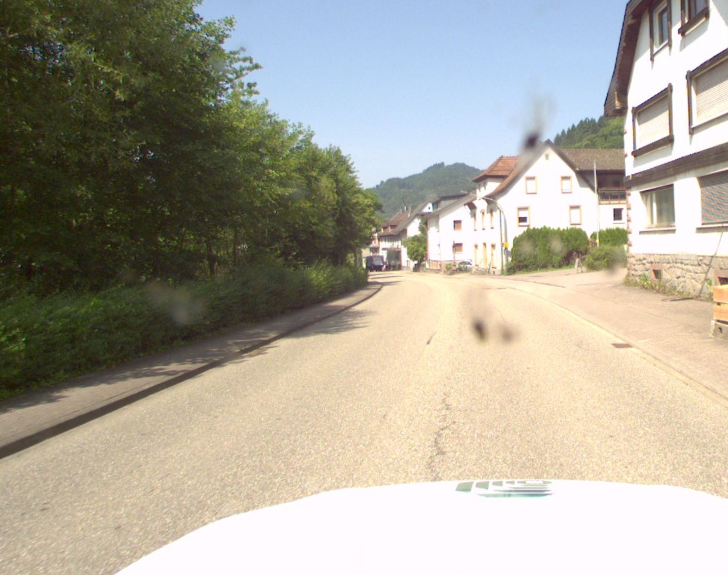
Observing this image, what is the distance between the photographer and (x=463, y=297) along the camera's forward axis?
23181 mm

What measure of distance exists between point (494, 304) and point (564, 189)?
1439 inches

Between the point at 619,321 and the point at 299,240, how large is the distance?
73.2 feet

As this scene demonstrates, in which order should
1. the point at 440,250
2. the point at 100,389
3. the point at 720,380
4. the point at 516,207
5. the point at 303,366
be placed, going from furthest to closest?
the point at 440,250
the point at 516,207
the point at 303,366
the point at 100,389
the point at 720,380

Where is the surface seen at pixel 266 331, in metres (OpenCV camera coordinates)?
(-2.10, 0.98, 14.69)

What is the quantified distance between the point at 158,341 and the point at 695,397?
965 cm

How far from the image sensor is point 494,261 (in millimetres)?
54340

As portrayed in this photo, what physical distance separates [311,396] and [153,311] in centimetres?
519

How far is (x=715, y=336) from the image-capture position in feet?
29.1

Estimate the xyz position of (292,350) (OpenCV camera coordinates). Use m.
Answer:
(-1.21, 1.15, 11.79)

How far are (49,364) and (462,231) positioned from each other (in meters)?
69.5

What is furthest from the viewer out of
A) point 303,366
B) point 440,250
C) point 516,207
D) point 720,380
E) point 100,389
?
point 440,250

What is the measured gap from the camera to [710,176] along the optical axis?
46.4 ft

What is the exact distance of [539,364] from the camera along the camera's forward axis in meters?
8.13

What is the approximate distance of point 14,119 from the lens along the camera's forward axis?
41.2 ft

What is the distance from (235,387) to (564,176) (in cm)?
4832

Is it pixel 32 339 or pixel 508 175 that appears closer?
pixel 32 339

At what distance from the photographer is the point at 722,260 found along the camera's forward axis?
1345 centimetres

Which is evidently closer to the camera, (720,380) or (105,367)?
(720,380)

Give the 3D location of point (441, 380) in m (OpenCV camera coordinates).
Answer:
(1.03, 1.16, 7.50)

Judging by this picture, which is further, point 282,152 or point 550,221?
point 550,221

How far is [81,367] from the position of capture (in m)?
10.3

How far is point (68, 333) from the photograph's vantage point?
9.56 m
